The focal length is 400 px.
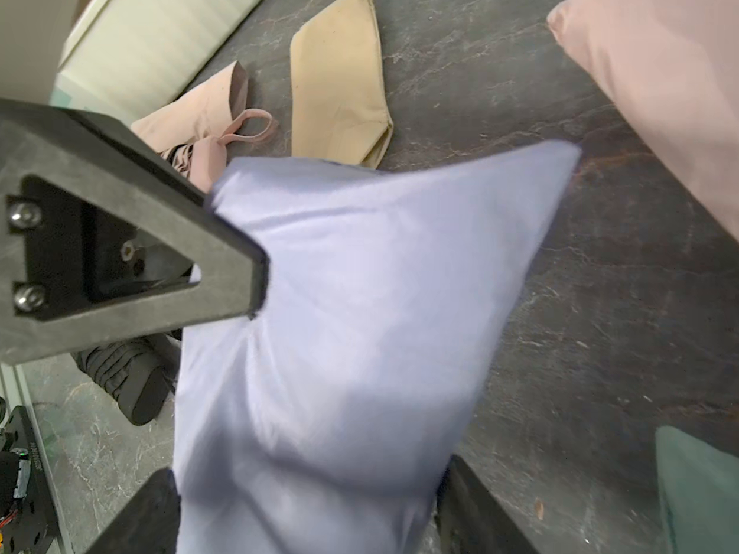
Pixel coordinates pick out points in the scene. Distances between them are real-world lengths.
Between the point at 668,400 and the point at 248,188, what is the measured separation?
7.02 inches

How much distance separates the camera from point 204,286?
9.7cm

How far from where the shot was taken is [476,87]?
27.3cm

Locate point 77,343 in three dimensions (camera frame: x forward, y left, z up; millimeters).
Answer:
(100, 83, -18)

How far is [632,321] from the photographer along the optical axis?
19.2 cm

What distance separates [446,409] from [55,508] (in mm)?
462

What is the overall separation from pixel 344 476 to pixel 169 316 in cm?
5.9

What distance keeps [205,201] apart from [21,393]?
1.949 feet

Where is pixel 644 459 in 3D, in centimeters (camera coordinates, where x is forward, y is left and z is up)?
(17.5, -10.3, -6.6)

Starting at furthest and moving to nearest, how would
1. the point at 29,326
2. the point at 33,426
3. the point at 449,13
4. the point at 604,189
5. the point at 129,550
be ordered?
the point at 33,426, the point at 449,13, the point at 604,189, the point at 29,326, the point at 129,550

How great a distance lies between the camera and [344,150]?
0.287m

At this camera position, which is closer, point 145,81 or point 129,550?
point 129,550

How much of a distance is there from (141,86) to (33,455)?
0.433 m

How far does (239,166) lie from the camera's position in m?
0.105

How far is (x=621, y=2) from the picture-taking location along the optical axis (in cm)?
20.1

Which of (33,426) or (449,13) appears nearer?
(449,13)

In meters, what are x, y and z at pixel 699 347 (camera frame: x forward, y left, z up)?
(0.180, -0.125, -0.025)

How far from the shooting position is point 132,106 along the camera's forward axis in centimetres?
47.4

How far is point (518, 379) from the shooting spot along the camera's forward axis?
0.670 ft

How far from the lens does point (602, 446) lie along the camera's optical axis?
182 millimetres

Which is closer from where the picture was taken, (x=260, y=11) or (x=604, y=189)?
(x=604, y=189)

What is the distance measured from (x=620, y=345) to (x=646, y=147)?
9.1 centimetres

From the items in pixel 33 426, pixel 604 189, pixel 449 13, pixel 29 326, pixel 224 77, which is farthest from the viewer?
pixel 33 426
